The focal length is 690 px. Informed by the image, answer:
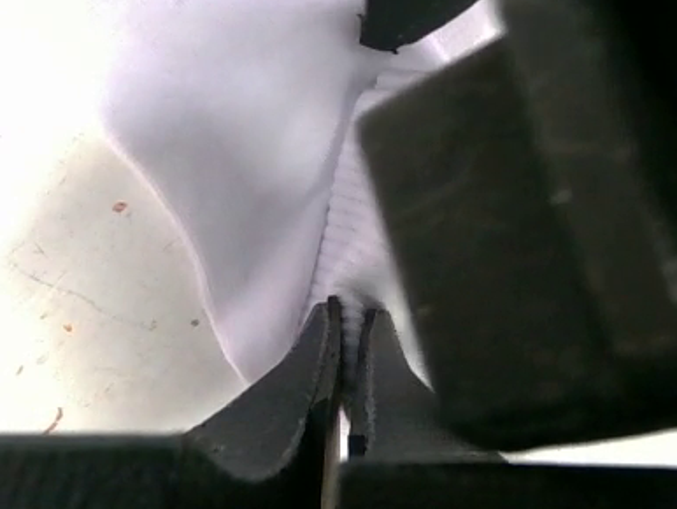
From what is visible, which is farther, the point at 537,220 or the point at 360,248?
the point at 360,248

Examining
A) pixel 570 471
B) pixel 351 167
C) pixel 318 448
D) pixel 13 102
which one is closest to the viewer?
pixel 570 471

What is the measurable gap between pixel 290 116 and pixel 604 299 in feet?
0.45

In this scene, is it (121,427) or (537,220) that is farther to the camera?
(121,427)

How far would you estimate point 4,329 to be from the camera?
0.14 metres

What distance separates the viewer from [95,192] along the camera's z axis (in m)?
0.15

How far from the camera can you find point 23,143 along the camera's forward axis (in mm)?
140

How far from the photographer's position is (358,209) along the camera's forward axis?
153mm

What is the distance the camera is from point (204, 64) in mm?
152

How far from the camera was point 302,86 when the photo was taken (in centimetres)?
16.2

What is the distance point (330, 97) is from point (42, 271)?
0.244 feet

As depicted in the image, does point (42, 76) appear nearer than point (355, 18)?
Yes

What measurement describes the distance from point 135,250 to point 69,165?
0.02 meters

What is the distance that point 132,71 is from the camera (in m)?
0.15

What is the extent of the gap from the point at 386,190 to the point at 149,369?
5.13 inches

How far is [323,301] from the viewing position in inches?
6.27

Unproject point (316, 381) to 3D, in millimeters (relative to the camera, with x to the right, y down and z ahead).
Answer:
(-3, 19, 102)

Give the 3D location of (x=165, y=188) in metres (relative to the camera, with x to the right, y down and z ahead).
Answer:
(-0.038, -0.015, 0.154)

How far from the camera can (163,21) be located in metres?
0.15

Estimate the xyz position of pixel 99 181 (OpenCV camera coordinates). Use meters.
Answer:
(-0.050, -0.015, 0.148)

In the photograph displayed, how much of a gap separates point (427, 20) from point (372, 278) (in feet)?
0.20

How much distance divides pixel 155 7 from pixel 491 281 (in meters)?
0.13

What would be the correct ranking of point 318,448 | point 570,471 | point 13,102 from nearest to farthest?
point 570,471, point 318,448, point 13,102
